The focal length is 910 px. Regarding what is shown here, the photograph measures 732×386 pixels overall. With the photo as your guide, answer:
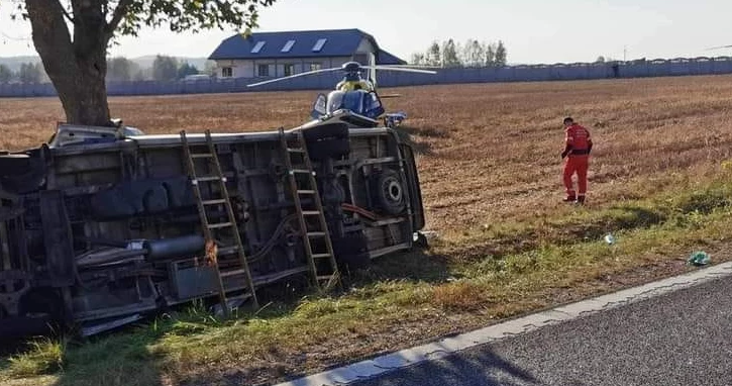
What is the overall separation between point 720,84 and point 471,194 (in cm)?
4745

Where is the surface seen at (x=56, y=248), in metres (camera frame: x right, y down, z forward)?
(-2.80, 0.50, 8.06)

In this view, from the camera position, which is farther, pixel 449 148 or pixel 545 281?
pixel 449 148

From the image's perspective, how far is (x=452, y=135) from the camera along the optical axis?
30.2 metres

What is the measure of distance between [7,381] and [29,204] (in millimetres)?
2281

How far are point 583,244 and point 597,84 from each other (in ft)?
221

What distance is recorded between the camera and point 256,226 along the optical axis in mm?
9984

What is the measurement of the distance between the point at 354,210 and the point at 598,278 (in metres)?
3.27

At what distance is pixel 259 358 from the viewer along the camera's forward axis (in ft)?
20.6

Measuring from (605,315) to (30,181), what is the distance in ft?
16.8

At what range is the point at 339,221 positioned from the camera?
34.7ft

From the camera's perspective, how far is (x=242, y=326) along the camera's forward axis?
24.1 feet

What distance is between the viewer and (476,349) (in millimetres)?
6475

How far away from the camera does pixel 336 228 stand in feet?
34.7

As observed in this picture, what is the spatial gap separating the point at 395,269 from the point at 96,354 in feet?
14.4

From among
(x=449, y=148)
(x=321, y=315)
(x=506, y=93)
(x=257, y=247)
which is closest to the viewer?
(x=321, y=315)

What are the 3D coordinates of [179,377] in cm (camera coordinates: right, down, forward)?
(-122, 120, 591)

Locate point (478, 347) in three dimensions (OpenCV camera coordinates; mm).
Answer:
(791, 1090, 6527)

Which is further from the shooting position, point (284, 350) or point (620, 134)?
point (620, 134)

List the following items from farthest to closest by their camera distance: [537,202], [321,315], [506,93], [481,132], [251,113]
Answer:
1. [506,93]
2. [251,113]
3. [481,132]
4. [537,202]
5. [321,315]

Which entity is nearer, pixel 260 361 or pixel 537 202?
pixel 260 361

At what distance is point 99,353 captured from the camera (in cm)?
698

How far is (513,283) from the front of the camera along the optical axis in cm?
851
